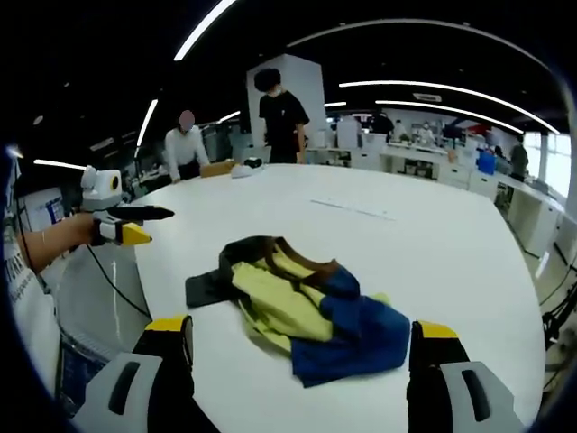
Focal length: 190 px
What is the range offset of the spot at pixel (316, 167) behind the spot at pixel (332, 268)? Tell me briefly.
Close to 891mm.

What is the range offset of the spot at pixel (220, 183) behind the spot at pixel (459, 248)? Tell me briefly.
Close to 766mm.

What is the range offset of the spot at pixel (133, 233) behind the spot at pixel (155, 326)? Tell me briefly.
Close to 122mm.

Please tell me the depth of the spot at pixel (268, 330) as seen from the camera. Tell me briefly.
Roughly 229mm.

